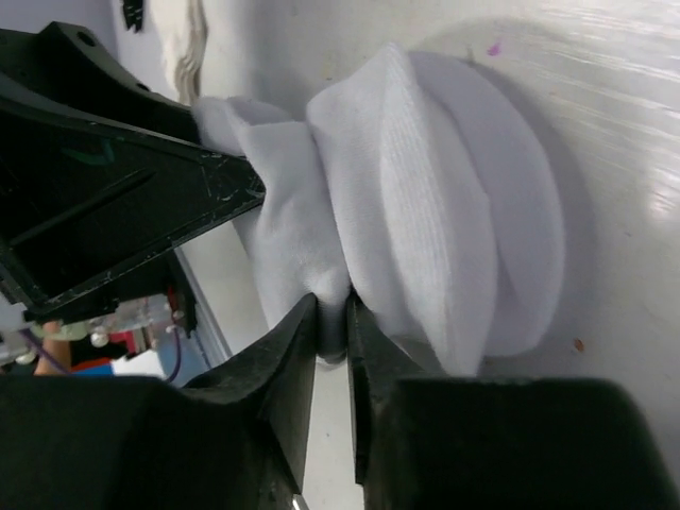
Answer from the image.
Query: For this image, determine the depth of the sock at column 457, row 202. Answer in a sentence.
Result: The distance between the camera and the sock at column 457, row 202 comes out to 9.1 cm.
Query: For this image, determine the depth of the point at column 431, row 85. Answer in a sentence.
Result: The distance between the camera and the point at column 431, row 85 comes out to 10.2 cm.
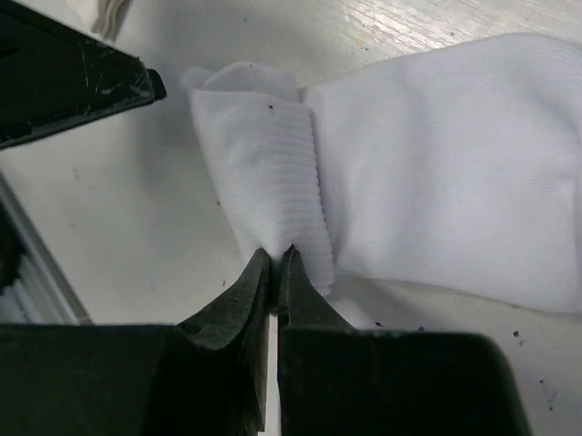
Query: For this image, determine the depth of the sock at column 460, row 165. Answer in a sentence.
Result: The distance between the camera and the sock at column 460, row 165 comes out to 13.2 cm.
Query: For this image, determine the depth of the point at column 183, row 48. Answer in a sentence.
Result: The distance between the camera and the point at column 183, row 48 comes out to 20.8 cm.
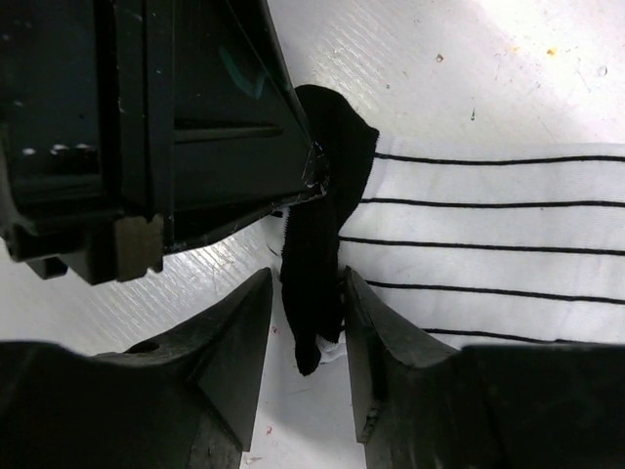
Query: For this image, determine the depth of the point at column 362, row 58. Answer in a sentence.
Result: The distance between the camera and the point at column 362, row 58 comes out to 15.0 cm.
Query: For this image, determine the depth of the hanging black cuff at column 317, row 254. Answer in a sentence.
Result: The distance between the camera and the hanging black cuff at column 317, row 254 comes out to 15.0 cm.
